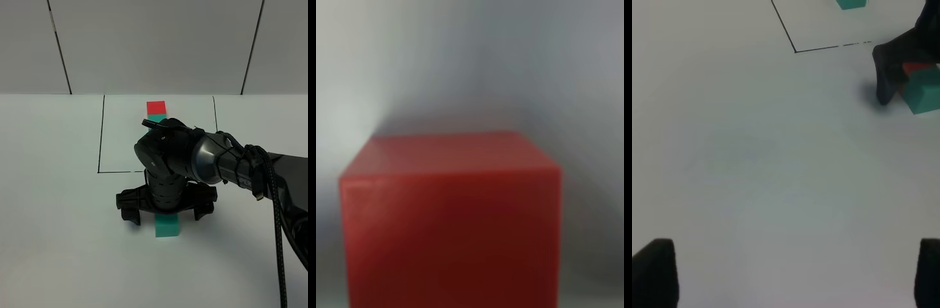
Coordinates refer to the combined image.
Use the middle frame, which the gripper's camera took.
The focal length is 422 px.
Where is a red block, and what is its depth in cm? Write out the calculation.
Location: (450, 236)
Opposite edges: (344, 234), (559, 234)
Size in the image = 559 − 344 = 215 px
Actual size ≈ 4.5 cm
Depth = focal length × actual size ÷ size in the image = 422 × 4.5 ÷ 215 = 8.8 cm
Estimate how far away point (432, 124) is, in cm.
12.8
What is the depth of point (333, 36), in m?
0.12
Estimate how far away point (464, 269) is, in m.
0.09
